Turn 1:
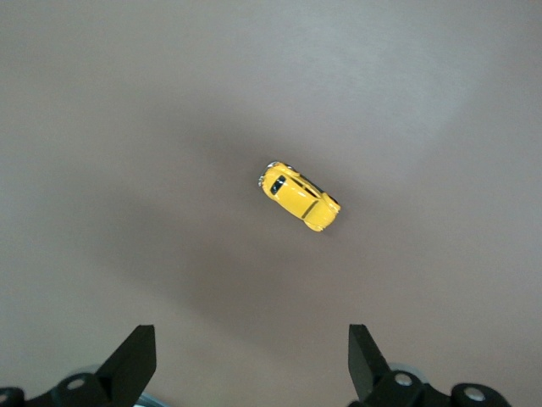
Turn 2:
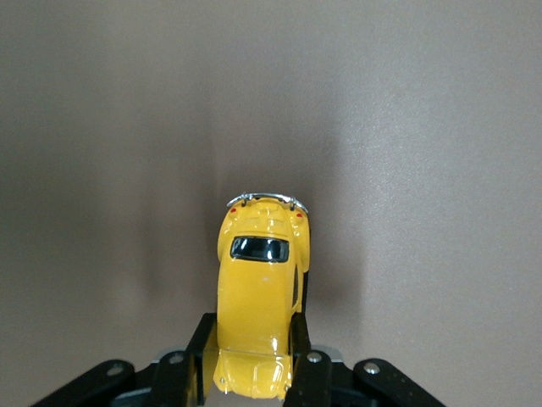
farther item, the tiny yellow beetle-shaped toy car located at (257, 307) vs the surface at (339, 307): the surface at (339, 307)
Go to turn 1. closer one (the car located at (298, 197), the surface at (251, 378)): the car located at (298, 197)
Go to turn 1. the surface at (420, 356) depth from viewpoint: 49 cm
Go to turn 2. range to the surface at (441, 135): 16 cm
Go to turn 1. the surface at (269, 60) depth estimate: 38 cm
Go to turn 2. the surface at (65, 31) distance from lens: 17 cm
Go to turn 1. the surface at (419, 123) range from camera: 39 cm
